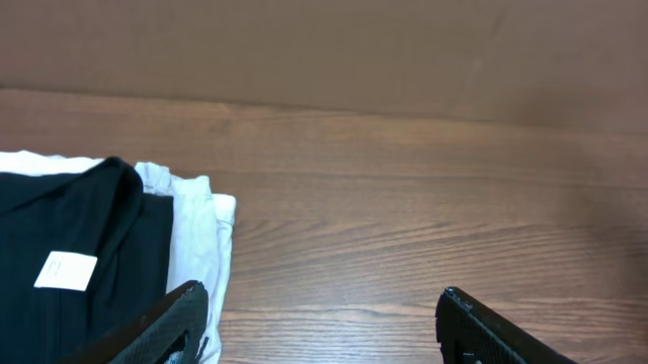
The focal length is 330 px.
left/right distance from the fingertips to the small pale tag seen at x=66, y=272
A rough figure will do. -> 0.20 meters to the left to line up with the small pale tag seen at x=66, y=272.
How far must the jaws travel forward to reach the level of the small pale tag seen at x=66, y=272? A rough figure will do. -> 0.12 meters.
